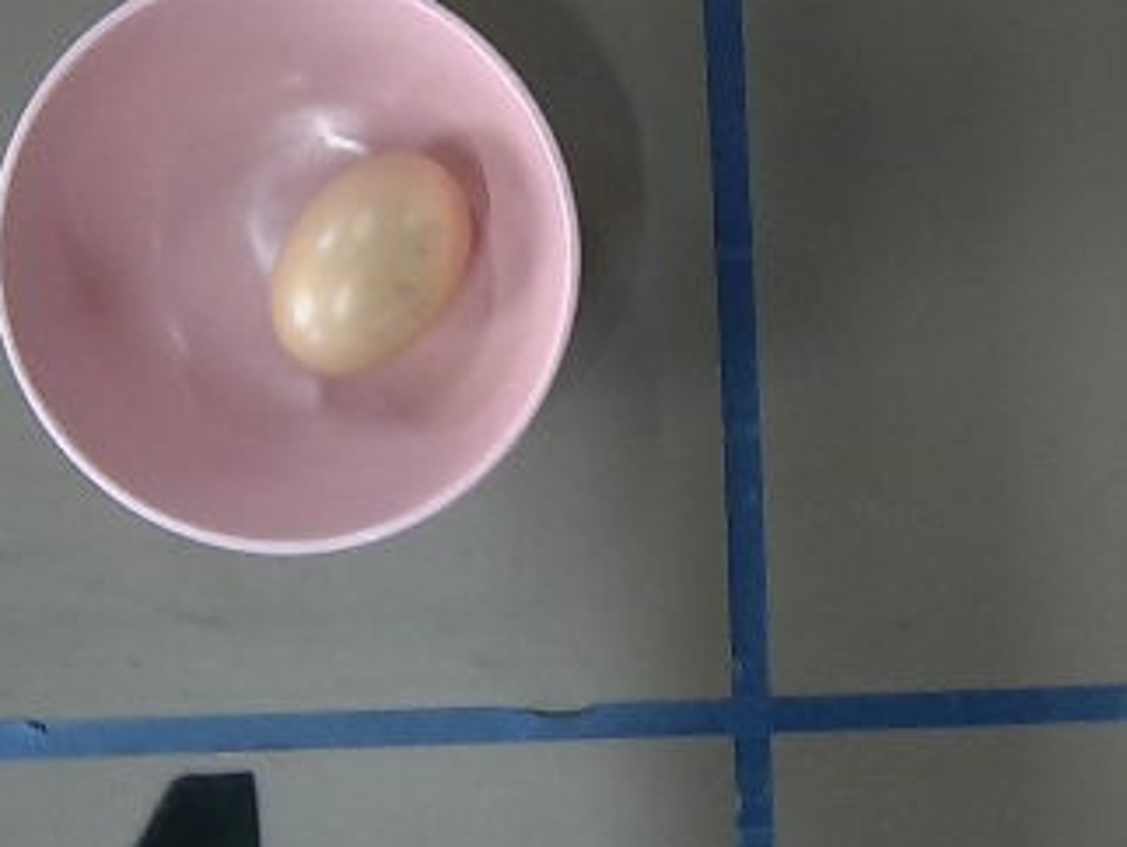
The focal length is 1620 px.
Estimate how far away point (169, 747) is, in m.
0.43
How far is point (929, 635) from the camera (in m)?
0.42
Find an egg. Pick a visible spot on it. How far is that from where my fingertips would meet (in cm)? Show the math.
Where the fingertips would meet: pixel (743, 807), depth ≈ 16.0 cm
Egg: pixel (372, 264), depth ≈ 38.9 cm
Forward = object depth - fingertip depth = 38.9 - 16.0 = 22.9 cm
Right of the fingertips ≈ -7.2 cm
Down from the fingertips ≈ -4.7 cm
Total distance = sqrt(forward^2 + right^2 + down^2) = sqrt(22.9^2 + (-7.2)^2 + (-4.7)^2) = 24.5 cm
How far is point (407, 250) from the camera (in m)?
0.39
